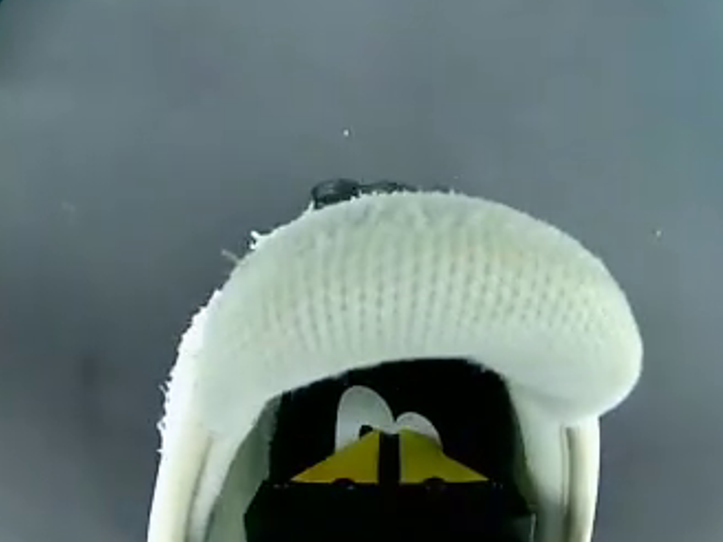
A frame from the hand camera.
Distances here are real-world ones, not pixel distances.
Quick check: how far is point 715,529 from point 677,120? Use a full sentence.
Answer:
The distance from point 715,529 to point 677,120 is 20.3 cm.
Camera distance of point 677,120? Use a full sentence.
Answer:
Measured from the camera, point 677,120 is 17.0 cm away.
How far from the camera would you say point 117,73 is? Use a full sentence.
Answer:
The camera is separated from point 117,73 by 14.4 cm.
